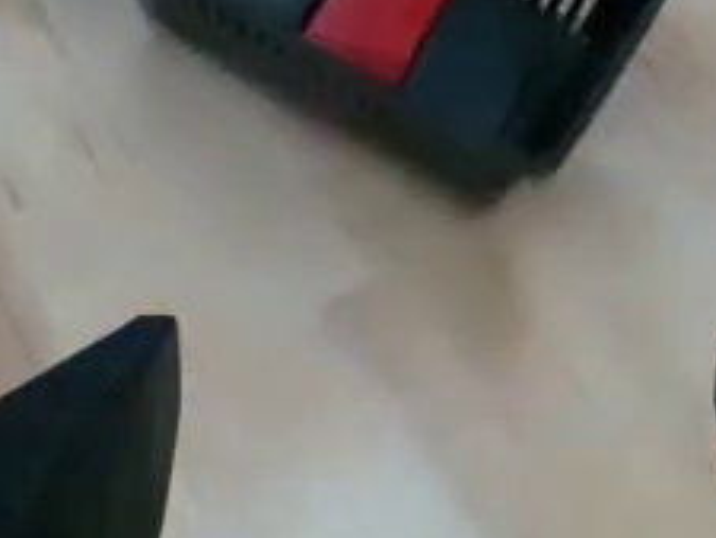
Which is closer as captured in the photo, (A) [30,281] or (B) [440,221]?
(A) [30,281]

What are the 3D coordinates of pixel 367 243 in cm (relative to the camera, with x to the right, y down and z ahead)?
(0.3, -0.8, 31.3)

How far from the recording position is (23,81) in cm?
32.4

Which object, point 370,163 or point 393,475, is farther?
point 370,163

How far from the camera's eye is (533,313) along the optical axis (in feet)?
1.02

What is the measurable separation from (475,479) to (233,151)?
123 millimetres

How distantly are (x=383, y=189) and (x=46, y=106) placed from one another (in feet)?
0.36

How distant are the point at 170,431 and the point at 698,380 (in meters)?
0.24

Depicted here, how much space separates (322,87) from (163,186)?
59 mm

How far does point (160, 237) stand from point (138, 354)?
21.4 cm

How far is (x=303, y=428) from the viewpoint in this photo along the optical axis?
0.28 metres

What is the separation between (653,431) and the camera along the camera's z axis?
0.30 m

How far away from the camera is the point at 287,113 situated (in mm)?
332

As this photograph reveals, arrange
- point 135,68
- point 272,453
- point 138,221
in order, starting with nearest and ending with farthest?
1. point 272,453
2. point 138,221
3. point 135,68

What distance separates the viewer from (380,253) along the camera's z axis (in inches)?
12.31

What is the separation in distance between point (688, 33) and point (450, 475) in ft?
0.62

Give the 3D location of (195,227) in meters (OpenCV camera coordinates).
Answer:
(-0.048, -0.013, 0.309)

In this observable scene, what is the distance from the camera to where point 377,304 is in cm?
30.5

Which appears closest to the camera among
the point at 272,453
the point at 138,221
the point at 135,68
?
the point at 272,453

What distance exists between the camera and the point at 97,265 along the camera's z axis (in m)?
0.30

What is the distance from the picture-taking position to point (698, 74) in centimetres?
36.1

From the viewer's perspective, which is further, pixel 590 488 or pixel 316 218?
pixel 316 218

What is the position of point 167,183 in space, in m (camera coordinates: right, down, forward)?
(-0.058, -0.027, 0.314)
